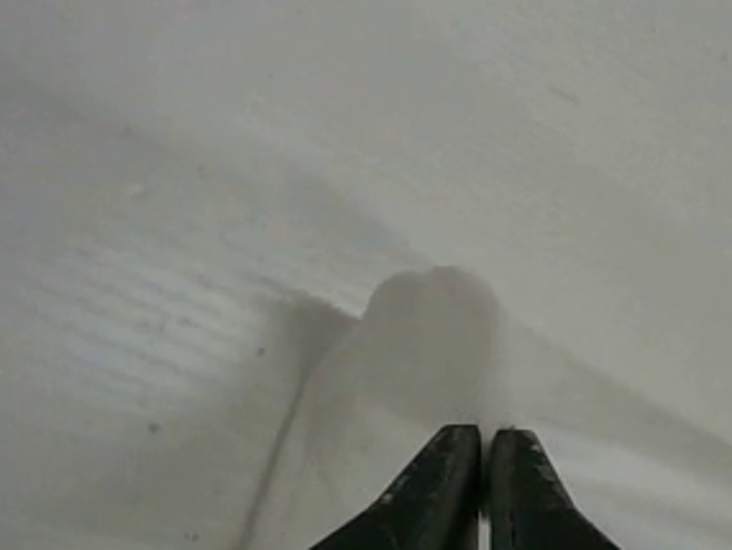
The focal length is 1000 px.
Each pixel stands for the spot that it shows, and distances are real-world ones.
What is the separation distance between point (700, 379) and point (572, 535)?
20.8cm

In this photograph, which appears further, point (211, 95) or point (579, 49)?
point (579, 49)

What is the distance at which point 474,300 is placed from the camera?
0.257 metres

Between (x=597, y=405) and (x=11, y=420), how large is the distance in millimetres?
147

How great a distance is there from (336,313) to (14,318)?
69mm

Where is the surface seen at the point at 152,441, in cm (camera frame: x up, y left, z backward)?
(-3.5, 4.4, -21.7)

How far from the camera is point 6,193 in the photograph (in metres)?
0.213

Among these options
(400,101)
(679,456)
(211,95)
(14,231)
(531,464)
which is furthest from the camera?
(679,456)

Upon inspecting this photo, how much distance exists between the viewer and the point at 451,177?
0.259 m

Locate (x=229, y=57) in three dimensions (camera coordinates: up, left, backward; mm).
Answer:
(49, 30, -238)

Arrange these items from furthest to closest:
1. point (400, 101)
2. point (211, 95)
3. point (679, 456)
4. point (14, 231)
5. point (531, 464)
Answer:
point (679, 456) → point (400, 101) → point (211, 95) → point (14, 231) → point (531, 464)

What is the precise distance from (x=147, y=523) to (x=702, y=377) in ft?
0.542

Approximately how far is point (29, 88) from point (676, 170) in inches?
7.05

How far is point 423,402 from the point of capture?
0.808ft

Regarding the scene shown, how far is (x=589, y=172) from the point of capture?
28.0cm

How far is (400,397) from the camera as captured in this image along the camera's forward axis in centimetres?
24.3

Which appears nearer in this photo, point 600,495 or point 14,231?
point 14,231

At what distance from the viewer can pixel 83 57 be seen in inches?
8.80

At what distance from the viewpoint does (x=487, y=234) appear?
0.858ft

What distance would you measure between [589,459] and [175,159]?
0.132m

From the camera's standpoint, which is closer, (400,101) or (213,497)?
(213,497)

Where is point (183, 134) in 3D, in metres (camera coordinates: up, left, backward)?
(0.031, 0.039, -0.230)

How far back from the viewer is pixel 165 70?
23.1 cm
